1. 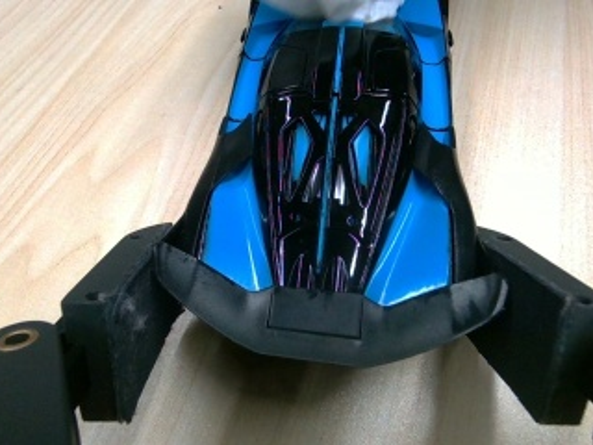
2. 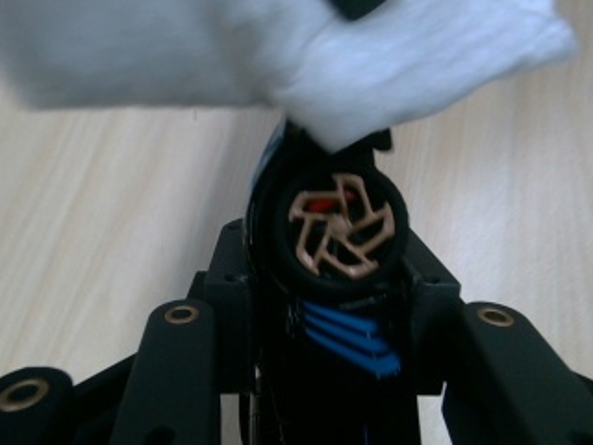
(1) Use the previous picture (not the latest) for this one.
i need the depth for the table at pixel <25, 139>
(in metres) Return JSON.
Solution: {"value_m": 0.149}
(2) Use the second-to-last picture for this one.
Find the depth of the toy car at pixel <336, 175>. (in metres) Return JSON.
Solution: {"value_m": 0.083}
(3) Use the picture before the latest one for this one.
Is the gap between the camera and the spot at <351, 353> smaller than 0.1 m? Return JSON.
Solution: {"value": true}
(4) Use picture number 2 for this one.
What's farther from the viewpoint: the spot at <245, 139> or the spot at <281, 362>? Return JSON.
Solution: {"value": "spot at <245, 139>"}
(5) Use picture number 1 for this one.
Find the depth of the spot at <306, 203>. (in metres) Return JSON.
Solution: {"value_m": 0.082}
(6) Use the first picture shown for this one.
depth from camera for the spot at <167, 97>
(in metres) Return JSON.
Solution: {"value_m": 0.155}
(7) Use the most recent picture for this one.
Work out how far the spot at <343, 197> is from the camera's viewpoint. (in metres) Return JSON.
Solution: {"value_m": 0.081}
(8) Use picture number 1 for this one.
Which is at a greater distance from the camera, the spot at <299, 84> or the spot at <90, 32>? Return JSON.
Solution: {"value": "spot at <90, 32>"}
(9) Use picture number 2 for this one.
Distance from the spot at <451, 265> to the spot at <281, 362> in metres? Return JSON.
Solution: {"value_m": 0.102}
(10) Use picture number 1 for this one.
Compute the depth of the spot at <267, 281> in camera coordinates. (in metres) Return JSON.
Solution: {"value_m": 0.076}
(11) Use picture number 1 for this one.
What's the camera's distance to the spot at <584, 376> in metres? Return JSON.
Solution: {"value_m": 0.065}
